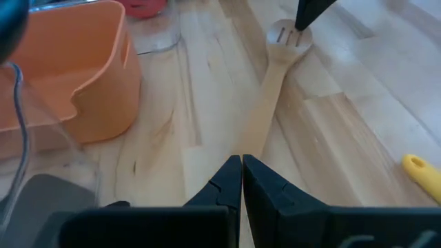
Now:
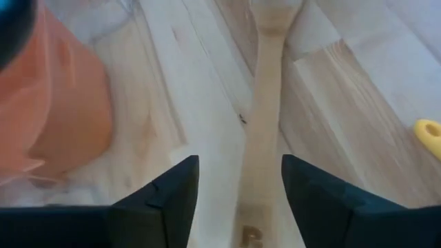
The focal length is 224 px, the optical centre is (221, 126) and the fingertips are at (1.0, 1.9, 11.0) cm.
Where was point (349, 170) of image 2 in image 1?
[349, 190]
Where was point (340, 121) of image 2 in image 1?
[341, 149]
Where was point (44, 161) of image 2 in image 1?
[76, 113]
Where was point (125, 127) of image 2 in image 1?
[146, 122]
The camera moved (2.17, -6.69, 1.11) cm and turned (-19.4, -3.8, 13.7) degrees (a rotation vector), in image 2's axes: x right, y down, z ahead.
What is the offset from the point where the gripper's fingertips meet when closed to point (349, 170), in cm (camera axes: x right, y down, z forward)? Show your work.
Same point in image 1: (349, 190)
Lens distortion: small
Without the rotation = (349, 190) rotated by (19.4, 3.8, -13.7) degrees = (370, 80)
Parallax in y = 80 - 170 = -90 px
Pixels from centre = 80 - 126 = -46 px
Depth = (focal length * move down - pixels from centre * move ahead) / parallax = (224 * (-6.69) - (-46) * 1.11) / (-90) = (-1498.56 - (-51.06)) / (-90) = -1447.5 / (-90) = 16.1 cm
Right of the camera = (x - centre x) * depth / focal length = (349 - 221) * 16.1 / 224 = 9.2 cm
Down from the camera = (y - centre y) * depth / focal length = (170 - 126) * 16.1 / 224 = 3.2 cm
From the fingertips = (right, down, depth) - fingertips = (9.2, 3.2, 16.1) - (1.0, 1.9, 11.0) = (8.2, 1.3, 5.1) cm
Would the fingertips close on that exact spot? no
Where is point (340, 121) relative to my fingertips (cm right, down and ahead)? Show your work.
Same point in image 1: (341, 149)
Lens distortion: small
Without the rotation = (341, 149) rotated by (19.4, 3.8, -13.7) degrees = (360, 38)
Parallax in y = 38 - 121 = -83 px
Pixels from centre = 38 - 126 = -88 px
Depth = (focal length * move down - pixels from centre * move ahead) / parallax = (224 * (-6.69) - (-88) * 1.11) / (-83) = (-1498.56 - (-97.68)) / (-83) = -1400.88 / (-83) = 16.9 cm
Right of the camera = (x - centre x) * depth / focal length = (340 - 221) * 16.9 / 224 = 9.0 cm
Down from the camera = (y - centre y) * depth / focal length = (121 - 126) * 16.9 / 224 = -0.4 cm
From the fingertips = (right, down, depth) - fingertips = (9.0, -0.4, 16.9) - (1.0, 1.9, 11.0) = (8.0, -2.3, 5.9) cm
Would the fingertips close on that exact spot? no
